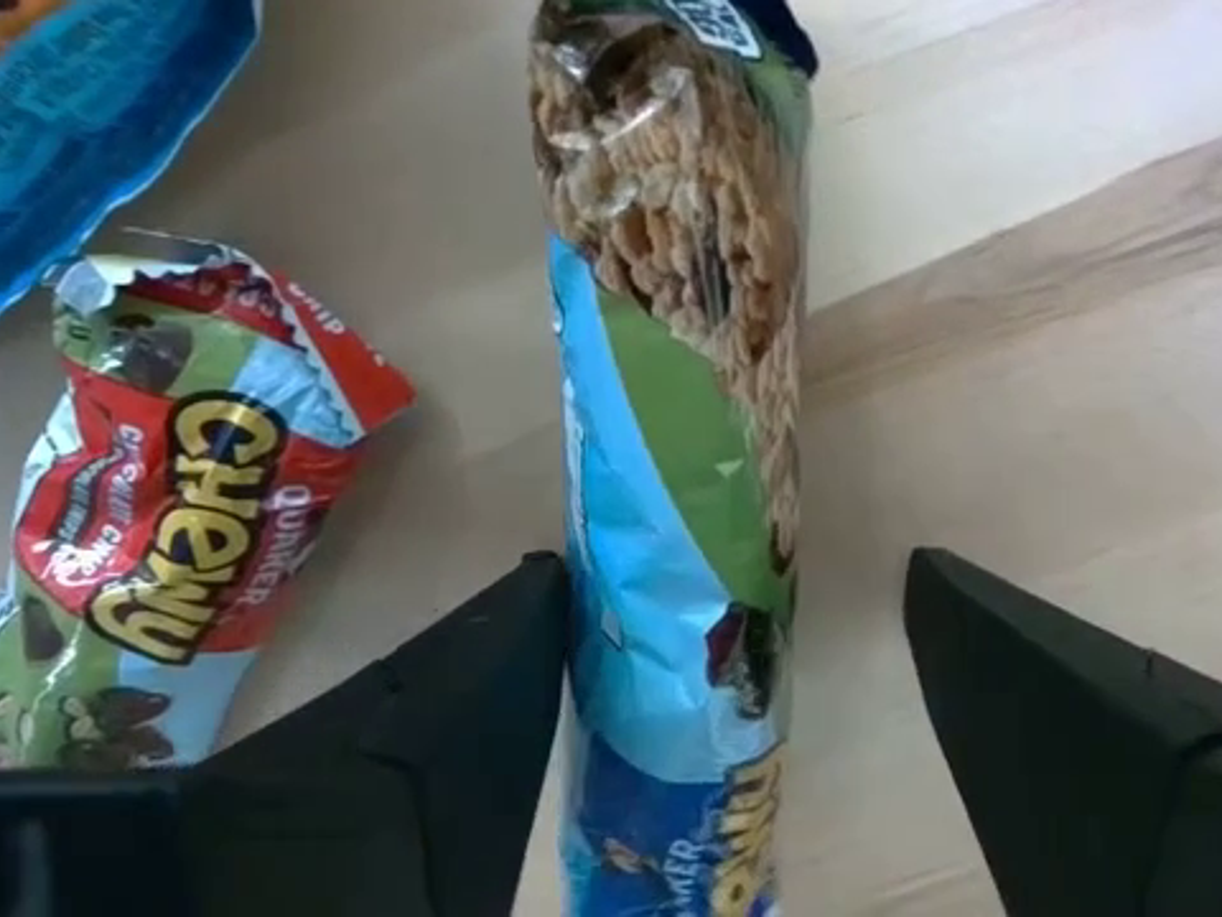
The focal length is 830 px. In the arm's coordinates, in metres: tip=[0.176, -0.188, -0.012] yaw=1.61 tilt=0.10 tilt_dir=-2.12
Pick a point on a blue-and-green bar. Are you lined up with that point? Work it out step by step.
Blue-and-green bar: pixel (670, 510)
Spot straight below the gripper: (757, 595)
Gap right in the image ≈ -0.009 m
Gap up in the image ≈ 0.021 m
Image right, in the arm's axes = (cos(yaw), sin(yaw)) = (cos(1.61), sin(1.61)) = (-0.039, 0.999)
Image up, in the arm's axes = (-sin(yaw), cos(yaw)) = (-0.999, -0.039)
Move = gap right × image right + gap up × image up = -0.009 × (-0.039, 0.999) + 0.021 × (-0.999, -0.039) = (-0.021, -0.010) m
Goal = tip + move = (0.176, -0.188) + (-0.021, -0.010) = (0.155, -0.198) m
Length of the move = √((-0.021)² + (-0.010)²) = 0.023 m
Lined up (within 0.02 m)? 0.023 ≥ 0.02, so no
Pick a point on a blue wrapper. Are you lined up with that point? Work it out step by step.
Blue wrapper: pixel (21, 177)
Spot straight below the gripper: (757, 595)
Gap right in the image ≈ -0.072 m
Gap up in the image ≈ 0.052 m
Image right, in the arm's axes = (cos(yaw), sin(yaw)) = (cos(1.61), sin(1.61)) = (-0.039, 0.999)
Image up, in the arm's axes = (-sin(yaw), cos(yaw)) = (-0.999, -0.039)
Move = gap right × image right + gap up × image up = -0.072 × (-0.039, 0.999) + 0.052 × (-0.999, -0.039) = (-0.049, -0.074) m
Goal = tip + move = (0.176, -0.188) + (-0.049, -0.074) = (0.127, -0.262) m
Length of the move = √((-0.049)² + (-0.074)²) = 0.089 m
Lined up (within 0.02 m)? 0.089 ≥ 0.02, so no
